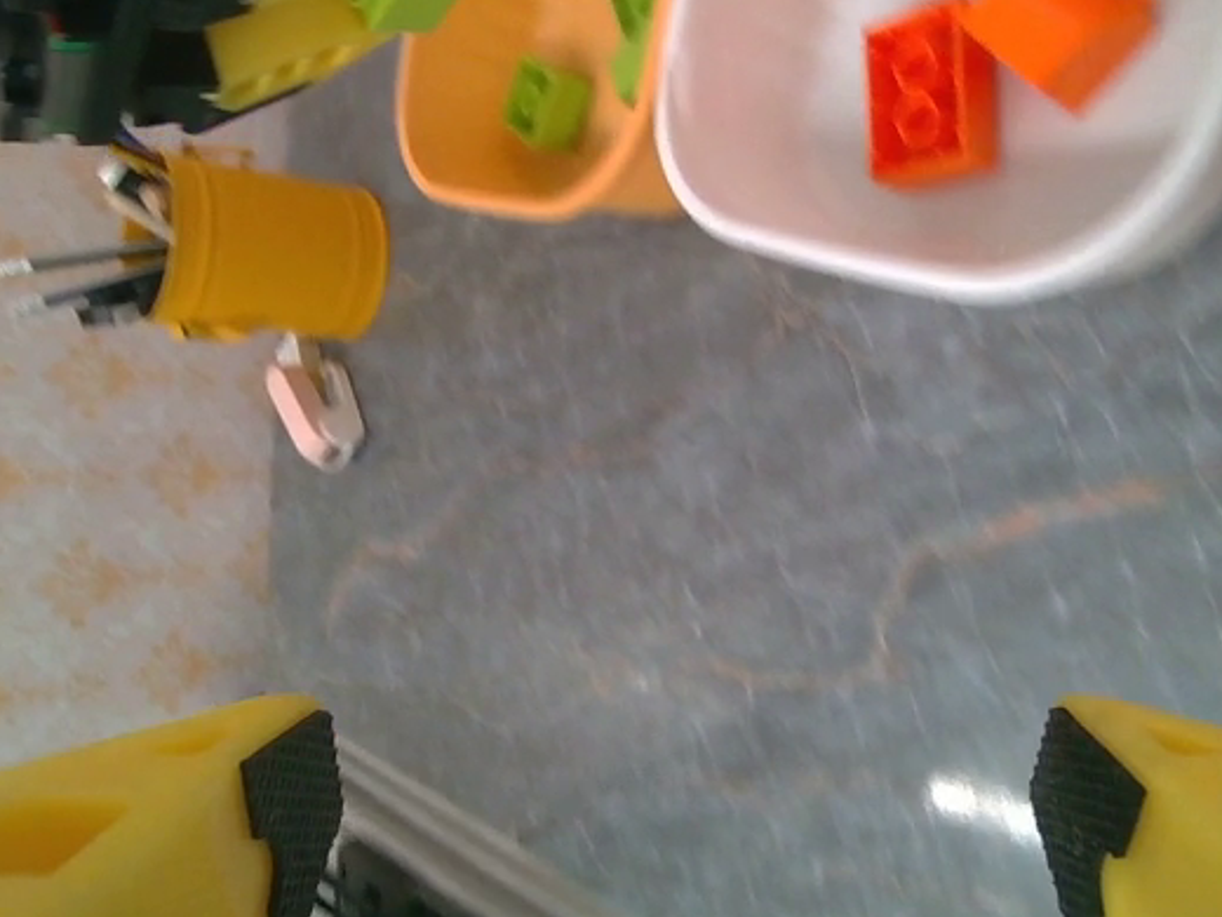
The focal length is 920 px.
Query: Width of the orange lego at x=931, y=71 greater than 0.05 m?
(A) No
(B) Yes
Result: A
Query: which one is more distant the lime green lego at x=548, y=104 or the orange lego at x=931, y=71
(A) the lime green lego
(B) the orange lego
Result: A
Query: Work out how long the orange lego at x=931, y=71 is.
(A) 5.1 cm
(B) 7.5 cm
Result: A
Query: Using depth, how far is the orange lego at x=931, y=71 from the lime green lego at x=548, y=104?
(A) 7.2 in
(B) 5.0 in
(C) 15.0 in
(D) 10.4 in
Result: A
